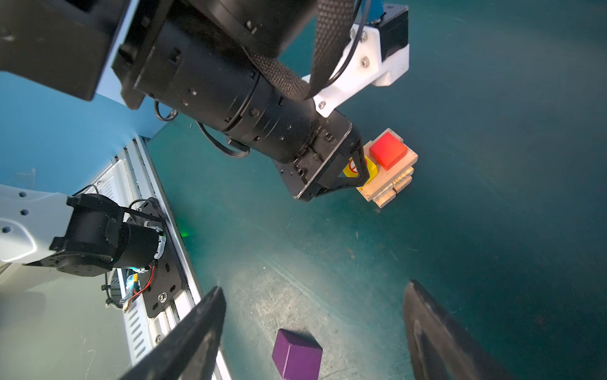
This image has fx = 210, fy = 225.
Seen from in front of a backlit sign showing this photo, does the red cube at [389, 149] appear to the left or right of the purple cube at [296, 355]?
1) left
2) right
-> 2)
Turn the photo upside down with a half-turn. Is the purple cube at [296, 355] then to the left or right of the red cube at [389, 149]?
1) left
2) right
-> 2)
